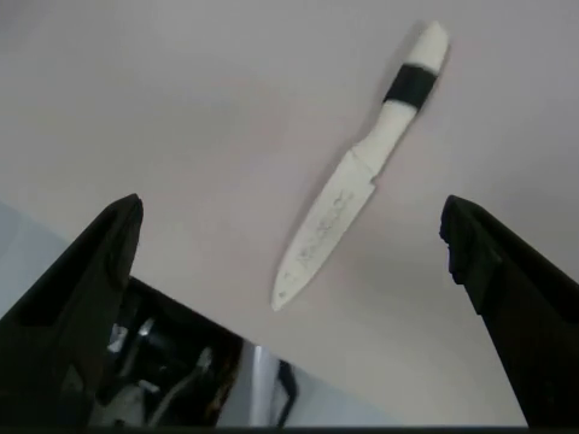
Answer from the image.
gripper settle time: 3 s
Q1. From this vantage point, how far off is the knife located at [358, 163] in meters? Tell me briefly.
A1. Estimated at 0.243 m.

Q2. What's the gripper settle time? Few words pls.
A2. 3 s

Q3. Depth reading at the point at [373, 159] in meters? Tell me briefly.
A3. Roughly 0.242 m from the viewpoint.

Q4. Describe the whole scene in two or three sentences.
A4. A white knife-shaped object with a black band on its handle lies diagonally on a pale, plain surface. Dark gripper fingers come in from the left and right edges. At the lower left, past the edge of the surface, there's a dark area with some blurry items in it.

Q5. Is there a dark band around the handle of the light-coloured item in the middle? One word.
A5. Yes

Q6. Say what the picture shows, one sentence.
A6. A wrist-camera view of a white knife-like object on a light surface, with dark gripper fingers on both sides.

